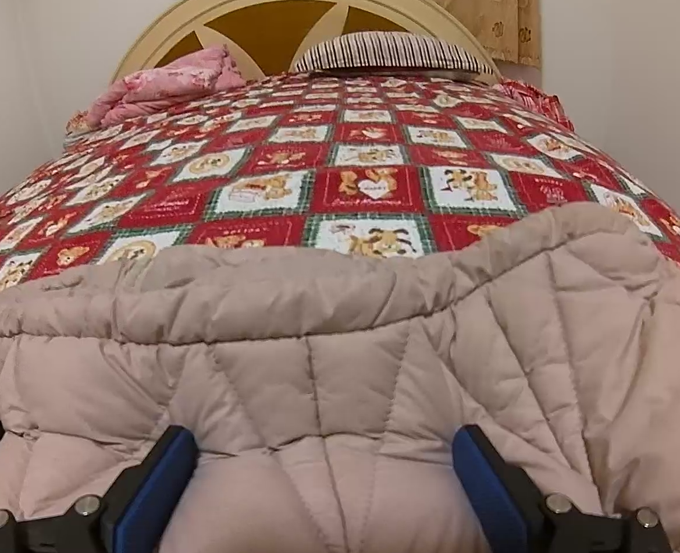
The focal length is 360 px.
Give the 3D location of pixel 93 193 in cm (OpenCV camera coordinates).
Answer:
(-34.5, -13.4, 41.2)

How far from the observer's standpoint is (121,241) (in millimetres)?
280

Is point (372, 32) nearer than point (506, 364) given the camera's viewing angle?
No

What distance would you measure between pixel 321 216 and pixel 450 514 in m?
0.234

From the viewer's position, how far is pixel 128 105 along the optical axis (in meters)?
0.988

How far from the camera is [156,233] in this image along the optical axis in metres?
0.281

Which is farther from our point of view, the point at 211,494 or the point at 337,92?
the point at 337,92

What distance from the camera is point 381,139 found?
1.441 ft

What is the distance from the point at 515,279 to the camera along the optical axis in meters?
0.132

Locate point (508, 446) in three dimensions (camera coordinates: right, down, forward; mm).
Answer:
(52, 49, 90)

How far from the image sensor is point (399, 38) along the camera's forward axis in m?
1.003

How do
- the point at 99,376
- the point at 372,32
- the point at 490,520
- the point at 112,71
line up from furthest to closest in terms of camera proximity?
the point at 112,71 → the point at 372,32 → the point at 99,376 → the point at 490,520

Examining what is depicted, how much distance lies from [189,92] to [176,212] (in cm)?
94.4

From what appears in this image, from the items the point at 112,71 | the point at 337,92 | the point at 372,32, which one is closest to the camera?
the point at 337,92

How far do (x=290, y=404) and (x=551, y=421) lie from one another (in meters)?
0.086

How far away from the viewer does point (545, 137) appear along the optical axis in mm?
471

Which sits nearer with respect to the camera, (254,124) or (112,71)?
(254,124)

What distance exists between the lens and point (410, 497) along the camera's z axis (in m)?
0.079

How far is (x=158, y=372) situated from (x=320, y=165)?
0.304 m

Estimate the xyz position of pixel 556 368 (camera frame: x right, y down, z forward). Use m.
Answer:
(0.077, 0.029, 0.106)

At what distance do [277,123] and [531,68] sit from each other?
1.340 meters

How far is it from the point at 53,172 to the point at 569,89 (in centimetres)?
192.7

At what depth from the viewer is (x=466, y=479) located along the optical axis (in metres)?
0.082
